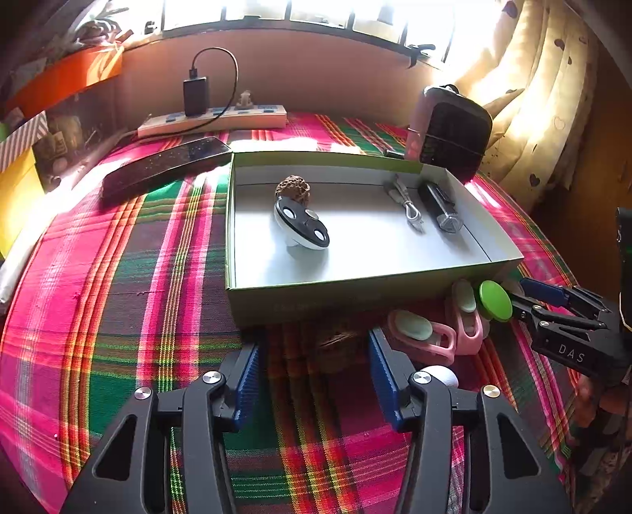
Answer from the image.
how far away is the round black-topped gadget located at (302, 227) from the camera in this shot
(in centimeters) about 15.2 cm
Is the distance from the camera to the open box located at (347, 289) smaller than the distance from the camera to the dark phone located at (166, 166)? yes
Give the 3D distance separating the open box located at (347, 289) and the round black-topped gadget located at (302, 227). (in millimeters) about 55 mm
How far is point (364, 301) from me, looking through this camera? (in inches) about 5.2 in
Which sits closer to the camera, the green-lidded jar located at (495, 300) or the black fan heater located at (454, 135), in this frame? the green-lidded jar
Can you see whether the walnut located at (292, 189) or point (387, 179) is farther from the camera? point (387, 179)
